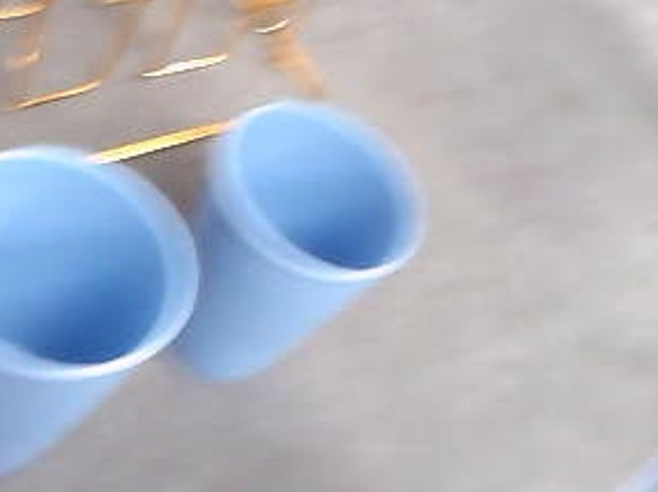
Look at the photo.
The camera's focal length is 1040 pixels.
Query: Could you work out the distance between the spot at pixel (458, 483) and the cups at (47, 274)?
Result: Roughly 0.216 m.
Query: Depth comparison between the cups at (47, 274) and the spot at pixel (521, 449): which is farther?
Result: Probably the spot at pixel (521, 449).
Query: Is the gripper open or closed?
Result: Can't tell, no gripper clearly visible
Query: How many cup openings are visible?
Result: Two cup openings are visible.
Query: Depth to the spot at pixel (493, 332), please.
Result: Estimated at 0.549 m.
Query: Is distance camera to the spot at pixel (21, 203) smaller than 0.2 m? Reply YES or NO.
Result: NO
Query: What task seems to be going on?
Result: It isn't certain, but it may involve moving cups to or from a wire rack.
